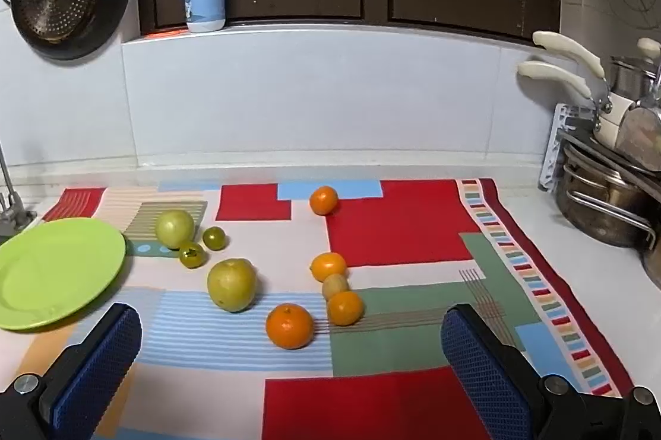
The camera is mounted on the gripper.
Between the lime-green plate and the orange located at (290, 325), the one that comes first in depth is the orange.
